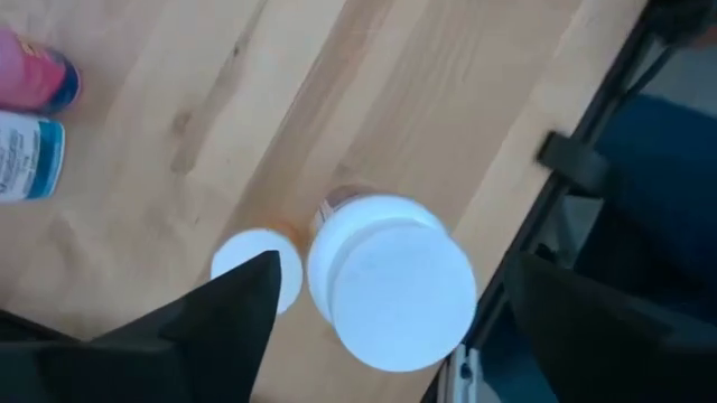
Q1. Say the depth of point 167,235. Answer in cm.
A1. 23.0

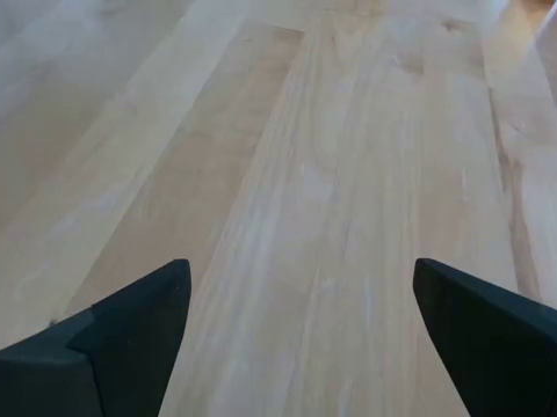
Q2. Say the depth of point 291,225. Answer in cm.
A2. 18.3

